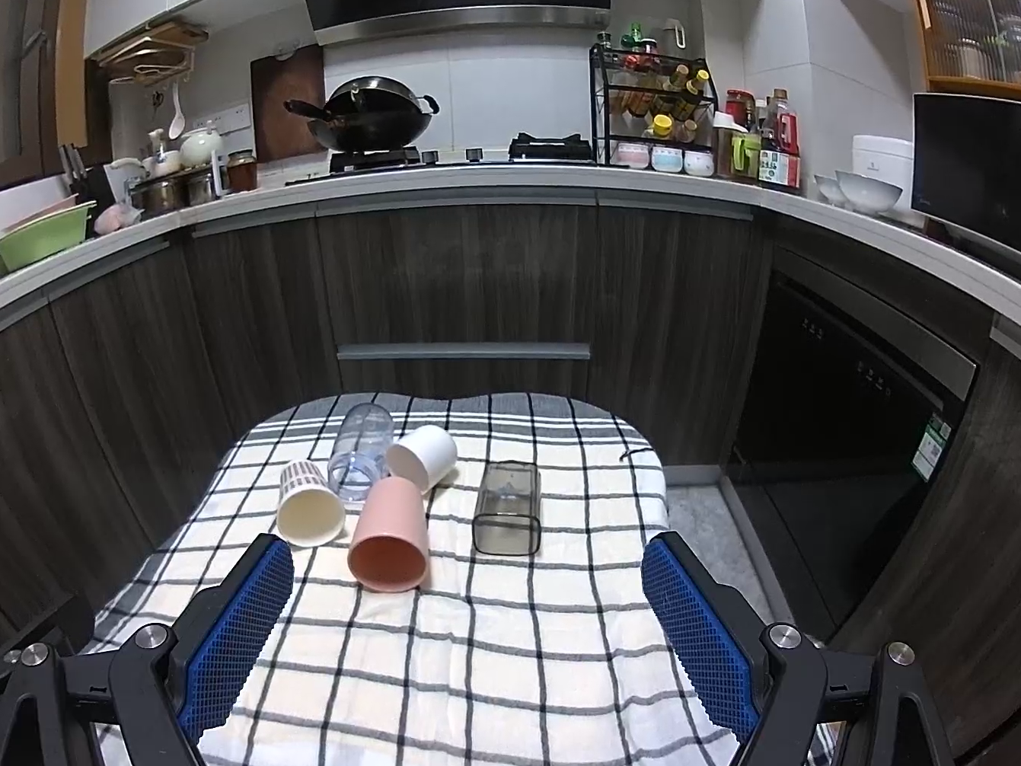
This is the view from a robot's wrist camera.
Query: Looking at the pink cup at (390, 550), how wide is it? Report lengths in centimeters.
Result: approx. 6.7 centimeters
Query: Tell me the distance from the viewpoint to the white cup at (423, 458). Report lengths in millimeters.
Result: approx. 514 millimeters
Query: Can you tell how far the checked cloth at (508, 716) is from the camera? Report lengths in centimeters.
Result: approx. 30.5 centimeters
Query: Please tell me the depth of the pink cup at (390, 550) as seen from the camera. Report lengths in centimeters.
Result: approx. 43.4 centimeters
